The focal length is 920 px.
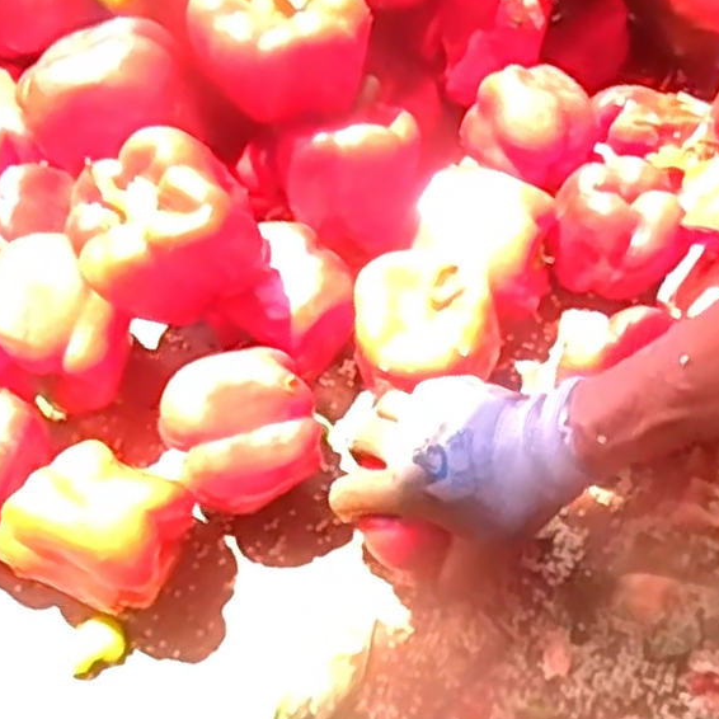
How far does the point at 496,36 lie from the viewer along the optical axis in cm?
68.0

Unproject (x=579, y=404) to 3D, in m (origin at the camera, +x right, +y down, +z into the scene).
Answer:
(0.114, 0.023, 0.469)

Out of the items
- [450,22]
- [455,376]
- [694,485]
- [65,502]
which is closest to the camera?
[65,502]

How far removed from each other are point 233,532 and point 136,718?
0.408 ft

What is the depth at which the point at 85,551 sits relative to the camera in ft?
1.625

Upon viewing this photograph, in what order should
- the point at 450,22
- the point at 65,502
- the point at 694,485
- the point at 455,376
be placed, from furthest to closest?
the point at 450,22
the point at 694,485
the point at 455,376
the point at 65,502

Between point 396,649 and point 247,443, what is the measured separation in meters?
0.159

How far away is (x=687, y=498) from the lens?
2.001 feet

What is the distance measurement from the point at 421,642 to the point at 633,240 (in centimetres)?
30.5

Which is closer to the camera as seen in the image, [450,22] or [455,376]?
[455,376]

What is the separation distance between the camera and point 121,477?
1.742 feet

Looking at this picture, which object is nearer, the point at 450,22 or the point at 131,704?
the point at 131,704

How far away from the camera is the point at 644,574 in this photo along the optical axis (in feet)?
1.952

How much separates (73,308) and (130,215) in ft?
0.225

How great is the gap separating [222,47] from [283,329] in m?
0.178

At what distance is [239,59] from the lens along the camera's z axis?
57.8 cm

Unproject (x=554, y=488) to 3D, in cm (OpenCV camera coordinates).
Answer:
(10.4, 6.9, 48.2)

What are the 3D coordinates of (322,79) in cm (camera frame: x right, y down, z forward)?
(-2.4, -18.3, 60.7)

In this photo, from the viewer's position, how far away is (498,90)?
2.170 feet

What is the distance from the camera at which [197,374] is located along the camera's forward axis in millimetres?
540

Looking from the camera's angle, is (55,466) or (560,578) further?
(560,578)

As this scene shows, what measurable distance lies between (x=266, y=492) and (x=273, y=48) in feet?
0.886

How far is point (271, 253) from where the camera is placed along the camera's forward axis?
61.0 cm
